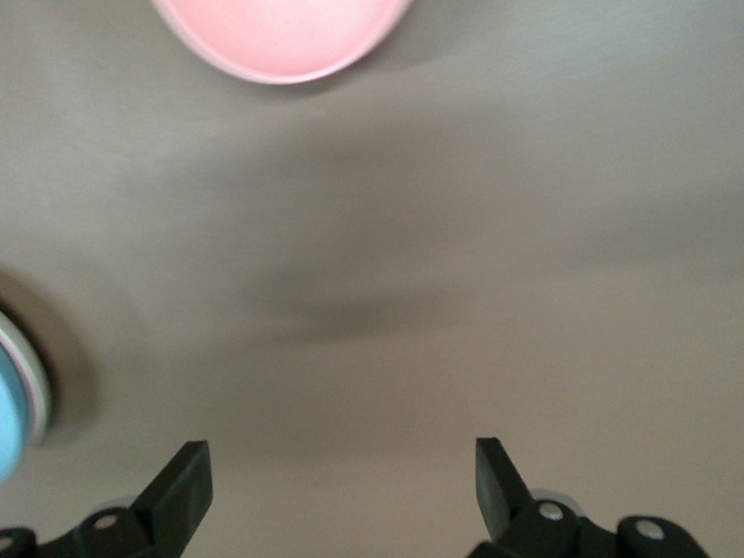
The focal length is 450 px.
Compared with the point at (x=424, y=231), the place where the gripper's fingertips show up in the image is lower.
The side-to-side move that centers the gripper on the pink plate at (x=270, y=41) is 2 in to the left.
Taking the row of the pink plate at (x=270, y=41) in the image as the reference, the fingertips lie below it.
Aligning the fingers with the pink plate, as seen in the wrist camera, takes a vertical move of 7 in up.
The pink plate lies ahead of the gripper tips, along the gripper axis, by 4 in.
